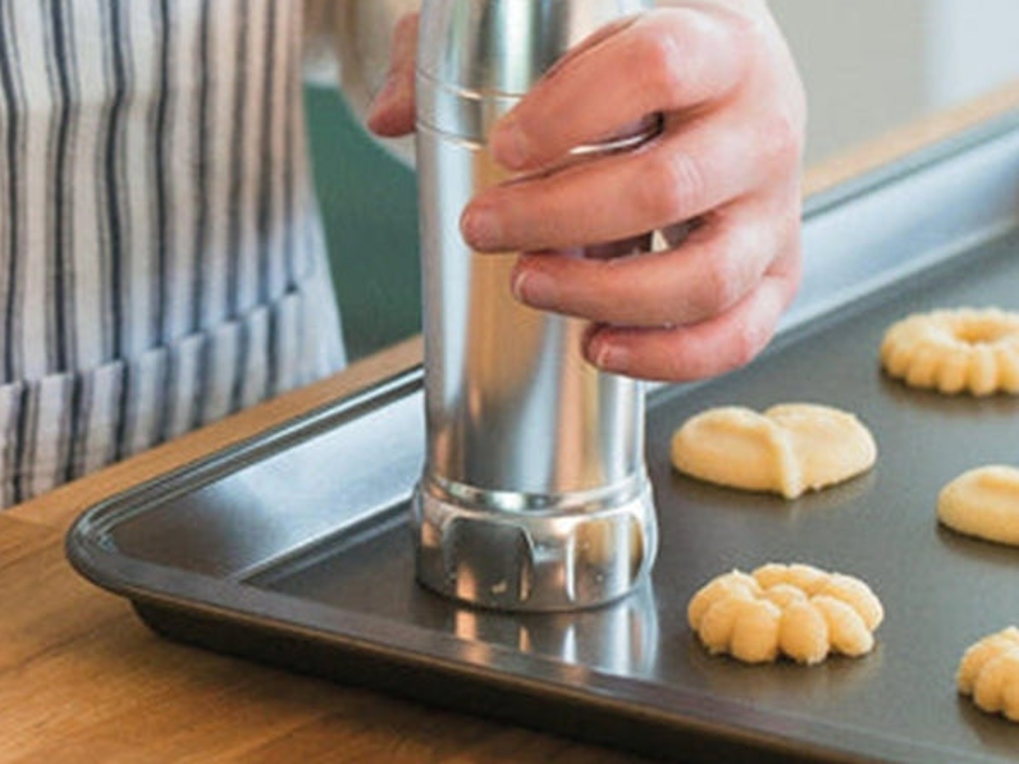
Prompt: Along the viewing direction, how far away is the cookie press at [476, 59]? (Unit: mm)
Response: 1182 mm

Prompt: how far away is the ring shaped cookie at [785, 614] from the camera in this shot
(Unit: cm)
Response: 117 cm

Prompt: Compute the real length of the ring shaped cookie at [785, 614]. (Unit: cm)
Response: 5 cm

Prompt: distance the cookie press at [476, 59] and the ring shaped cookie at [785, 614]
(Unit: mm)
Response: 152 mm

